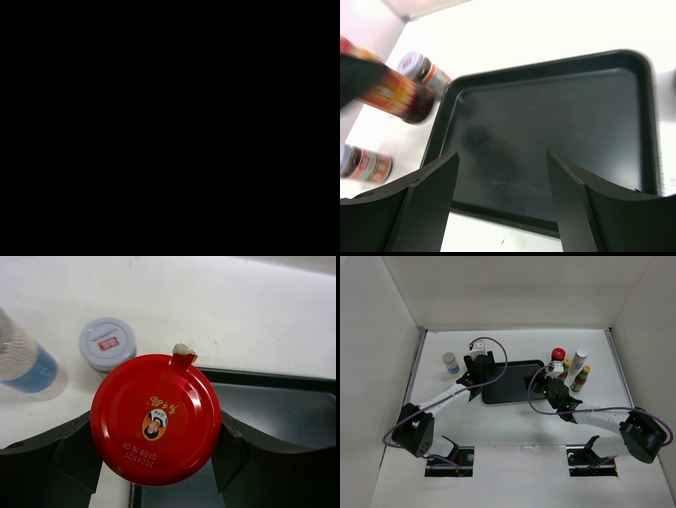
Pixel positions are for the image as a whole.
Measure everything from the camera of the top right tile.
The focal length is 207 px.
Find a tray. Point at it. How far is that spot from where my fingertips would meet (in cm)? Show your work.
Where the fingertips would meet: at (502, 154), depth ≈ 14.9 cm
Tray: at (550, 115), depth ≈ 30.8 cm
Forward = object depth - fingertip depth = 30.8 - 14.9 = 15.9 cm
Right of the fingertips ≈ 6.6 cm
Down from the fingertips ≈ -3.7 cm
Straight-line distance = √(forward² + right² + down²) = √(15.9² + 6.6² + (-3.7)²) = 17.6 cm
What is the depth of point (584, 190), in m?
0.078
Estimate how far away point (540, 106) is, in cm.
32.2
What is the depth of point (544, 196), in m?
0.265
